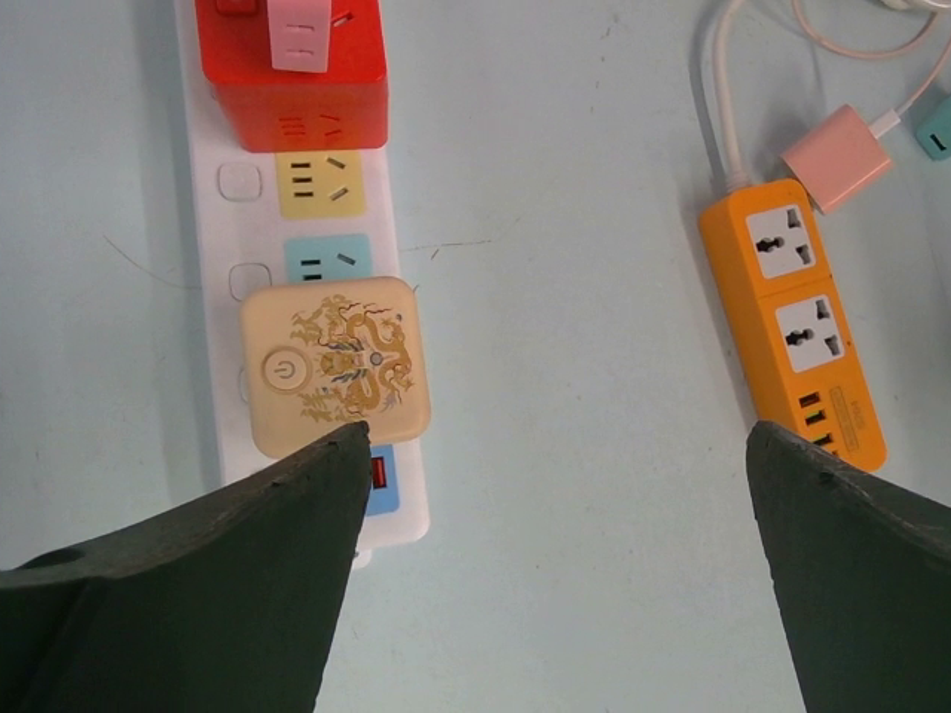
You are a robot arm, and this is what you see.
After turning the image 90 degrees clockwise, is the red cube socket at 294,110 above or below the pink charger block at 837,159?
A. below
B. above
B. above
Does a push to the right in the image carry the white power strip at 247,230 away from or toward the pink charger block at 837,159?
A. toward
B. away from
A. toward
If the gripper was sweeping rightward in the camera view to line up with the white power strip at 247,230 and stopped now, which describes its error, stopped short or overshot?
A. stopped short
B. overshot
B. overshot
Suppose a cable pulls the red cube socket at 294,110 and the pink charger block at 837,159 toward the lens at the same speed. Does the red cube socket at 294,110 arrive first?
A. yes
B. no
A. yes
